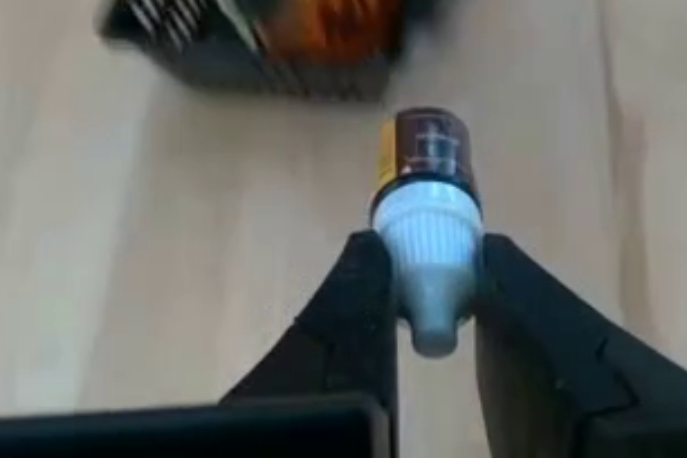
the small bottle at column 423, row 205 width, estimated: 15 mm
